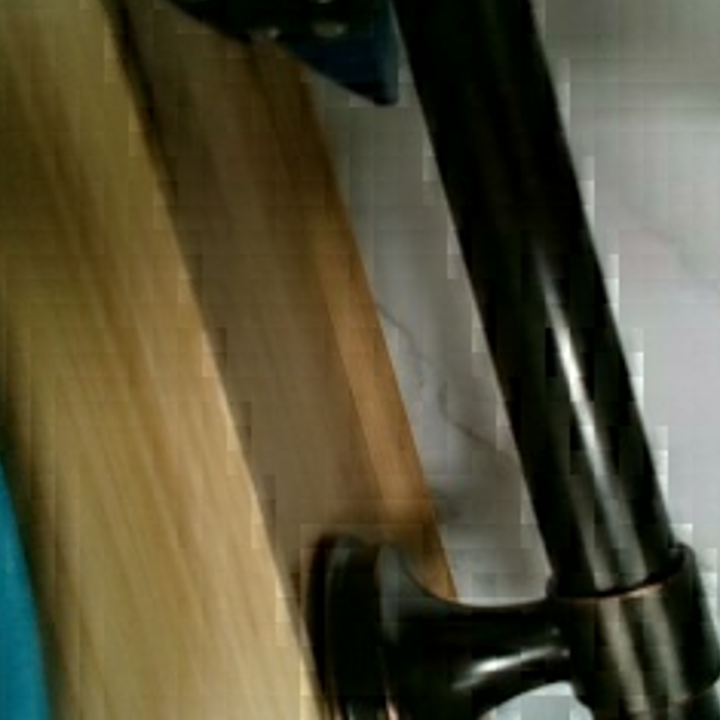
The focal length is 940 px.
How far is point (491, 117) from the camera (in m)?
0.146
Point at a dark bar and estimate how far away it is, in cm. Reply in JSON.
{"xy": [476, 62], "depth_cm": 14.5}
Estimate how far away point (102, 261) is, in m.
0.110
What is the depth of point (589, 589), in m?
0.151
